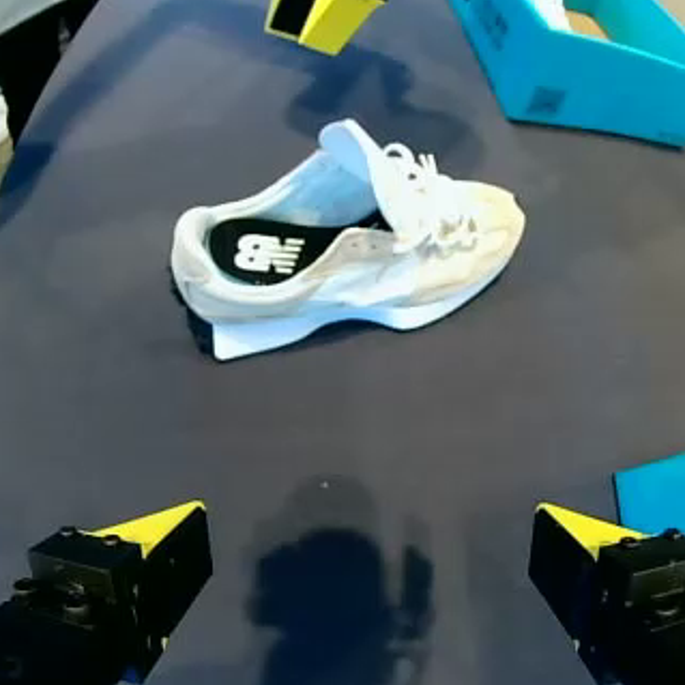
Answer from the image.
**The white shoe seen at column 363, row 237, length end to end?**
around 213 millimeters

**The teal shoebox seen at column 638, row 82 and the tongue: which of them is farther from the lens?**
the teal shoebox

